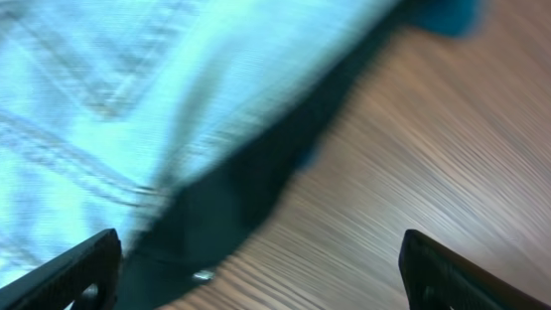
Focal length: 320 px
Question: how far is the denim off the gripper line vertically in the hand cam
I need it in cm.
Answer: up: 3.7 cm

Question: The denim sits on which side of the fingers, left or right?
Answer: left

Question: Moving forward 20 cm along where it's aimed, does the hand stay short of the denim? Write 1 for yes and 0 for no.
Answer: 0

